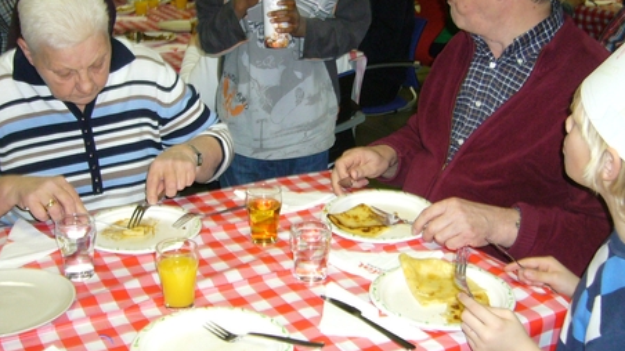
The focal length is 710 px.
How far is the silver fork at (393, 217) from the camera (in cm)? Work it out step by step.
Edges: (371, 208), (413, 222)
Real size ≈ 11.7 cm
Size in the image = sqrt((413 - 371)^2 + (222 - 208)^2) = 44 px
Depth = focal length * real size / size in the image = 710 * 11.7 / 44 = 188.8 cm
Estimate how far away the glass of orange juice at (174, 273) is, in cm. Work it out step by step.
Edges: (176, 238), (176, 308)
Real size ≈ 14.5 cm
Size in the image = 308 - 238 = 70 px
Depth = focal length * real size / size in the image = 710 * 14.5 / 70 = 147.1 cm
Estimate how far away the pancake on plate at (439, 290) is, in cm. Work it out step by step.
Edges: (400, 255), (488, 304)
Real size ≈ 22.0 cm
Size in the image = sqrt((488 - 400)^2 + (304 - 255)^2) = 101 px
Depth = focal length * real size / size in the image = 710 * 22.0 / 101 = 154.7 cm
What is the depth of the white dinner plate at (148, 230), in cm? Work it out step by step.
Edges: (95, 231), (201, 228)
Real size ≈ 27.4 cm
Size in the image = sqrt((201 - 95)^2 + (231 - 228)^2) = 106 px
Depth = focal length * real size / size in the image = 710 * 27.4 / 106 = 183.5 cm
